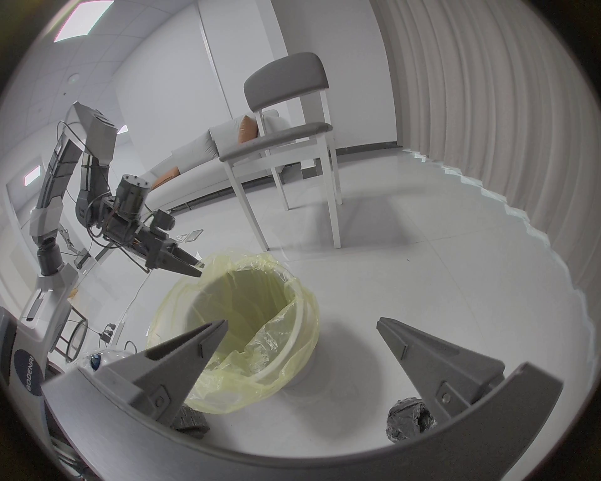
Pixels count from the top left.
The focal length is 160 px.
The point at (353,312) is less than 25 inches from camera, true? yes
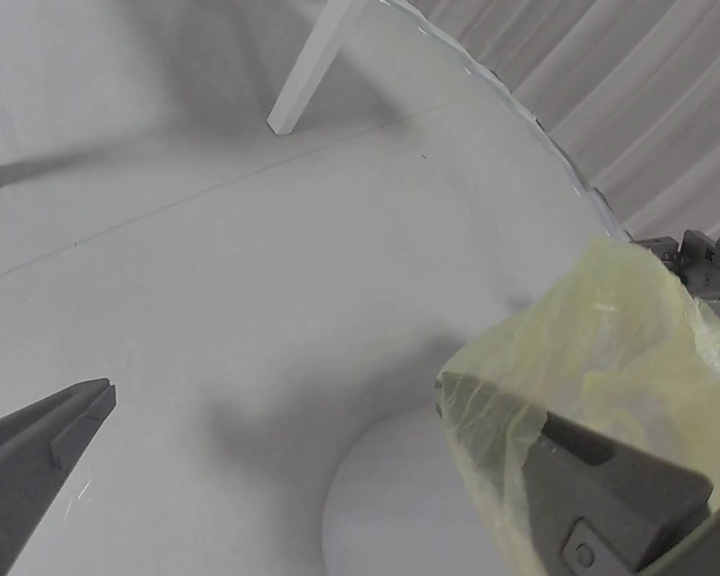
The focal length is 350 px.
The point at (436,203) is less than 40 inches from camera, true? yes
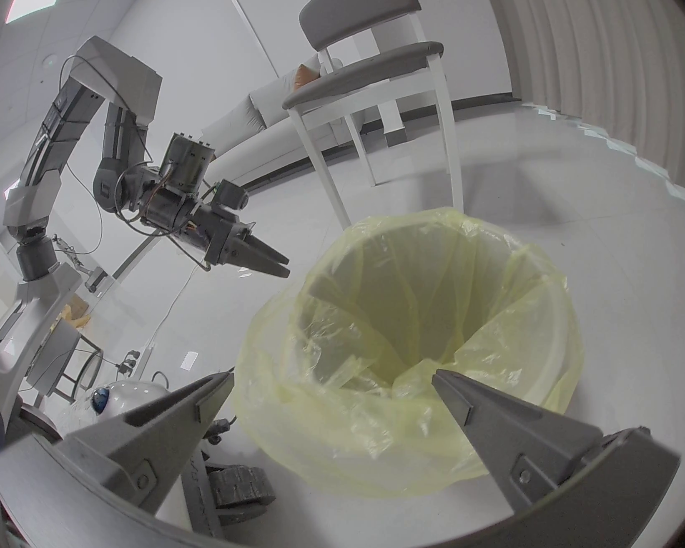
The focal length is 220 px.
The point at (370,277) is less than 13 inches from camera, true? yes
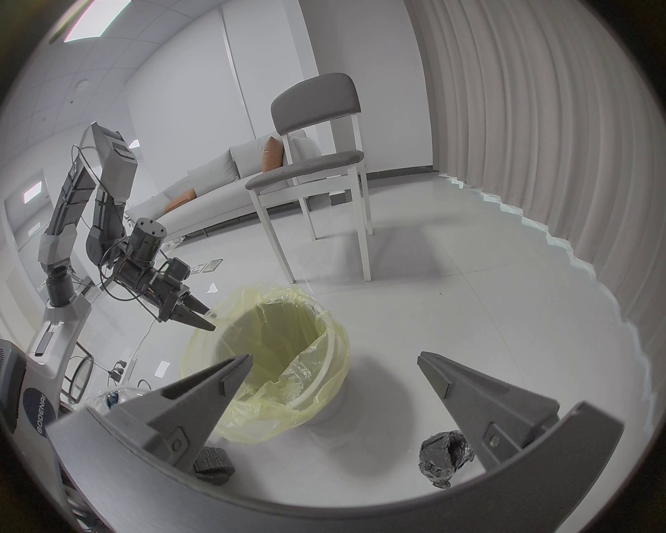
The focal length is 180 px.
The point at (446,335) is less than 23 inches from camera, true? yes
